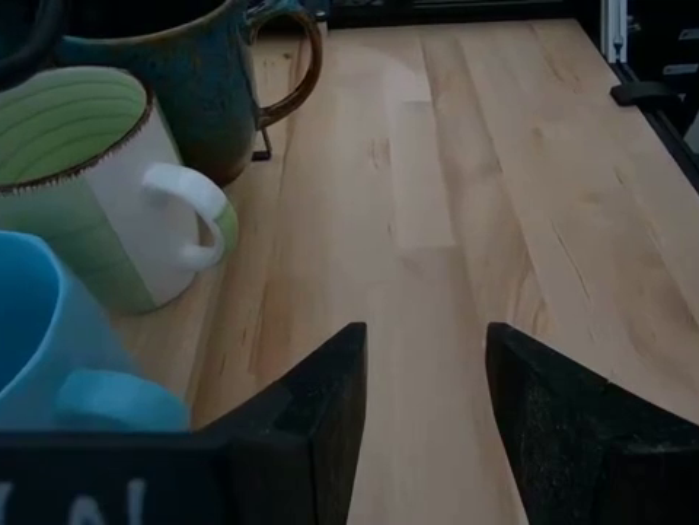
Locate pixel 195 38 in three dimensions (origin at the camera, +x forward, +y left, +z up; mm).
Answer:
(248, 78, 114)

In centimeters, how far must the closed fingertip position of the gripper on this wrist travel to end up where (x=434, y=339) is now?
19.0

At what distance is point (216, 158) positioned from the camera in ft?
0.99

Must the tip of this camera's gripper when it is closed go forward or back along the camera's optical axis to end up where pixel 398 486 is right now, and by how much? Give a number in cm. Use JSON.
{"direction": "forward", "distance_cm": 13.2}

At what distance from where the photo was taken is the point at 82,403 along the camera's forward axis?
14.5 centimetres

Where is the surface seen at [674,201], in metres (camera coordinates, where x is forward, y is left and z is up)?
(0.350, -0.258, 0.048)

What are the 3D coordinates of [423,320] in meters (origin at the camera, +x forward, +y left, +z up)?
(0.302, -0.048, -0.037)

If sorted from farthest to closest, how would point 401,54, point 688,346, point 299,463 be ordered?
point 401,54
point 688,346
point 299,463

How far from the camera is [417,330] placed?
29.8 cm

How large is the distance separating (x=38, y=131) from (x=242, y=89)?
0.357 ft

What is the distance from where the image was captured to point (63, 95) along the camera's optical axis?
0.24 m

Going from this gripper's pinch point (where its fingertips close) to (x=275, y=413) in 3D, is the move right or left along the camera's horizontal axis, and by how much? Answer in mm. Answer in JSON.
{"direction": "left", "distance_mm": 30}

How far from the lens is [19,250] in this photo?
17.7 cm

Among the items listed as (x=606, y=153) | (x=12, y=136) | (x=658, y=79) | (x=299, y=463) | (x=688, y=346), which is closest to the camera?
(x=299, y=463)

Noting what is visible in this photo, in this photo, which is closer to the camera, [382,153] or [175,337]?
[175,337]

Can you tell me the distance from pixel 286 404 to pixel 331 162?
0.36 metres

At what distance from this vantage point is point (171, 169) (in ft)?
0.68

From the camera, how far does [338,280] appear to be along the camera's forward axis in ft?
1.07

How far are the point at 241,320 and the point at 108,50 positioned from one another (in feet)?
0.54

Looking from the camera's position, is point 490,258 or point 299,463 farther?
point 490,258

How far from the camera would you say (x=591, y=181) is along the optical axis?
37.2 centimetres

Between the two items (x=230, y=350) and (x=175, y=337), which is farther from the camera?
(x=230, y=350)

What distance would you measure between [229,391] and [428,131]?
0.28m

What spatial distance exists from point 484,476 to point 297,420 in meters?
0.21

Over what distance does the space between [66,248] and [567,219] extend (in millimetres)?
319

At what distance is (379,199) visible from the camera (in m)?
0.38

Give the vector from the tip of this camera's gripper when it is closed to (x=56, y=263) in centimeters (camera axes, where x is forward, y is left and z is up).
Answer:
(5.4, 11.5, 2.0)
